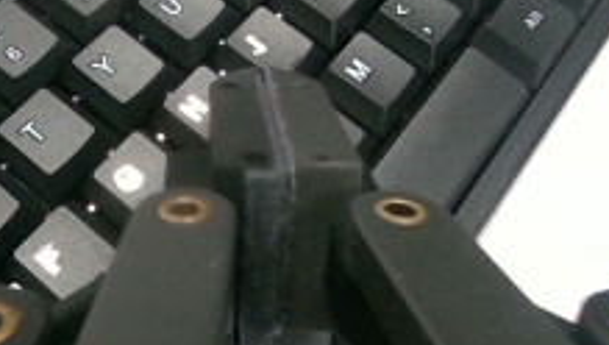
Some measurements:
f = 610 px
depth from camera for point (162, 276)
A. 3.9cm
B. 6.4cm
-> B. 6.4cm
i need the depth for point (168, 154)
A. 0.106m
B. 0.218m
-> A. 0.106m
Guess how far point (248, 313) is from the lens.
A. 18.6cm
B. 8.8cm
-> B. 8.8cm
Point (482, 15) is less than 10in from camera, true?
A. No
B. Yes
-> B. Yes
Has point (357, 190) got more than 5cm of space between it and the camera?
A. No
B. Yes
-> B. Yes
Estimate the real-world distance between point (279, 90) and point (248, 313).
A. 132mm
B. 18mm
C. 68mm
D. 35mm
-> D. 35mm
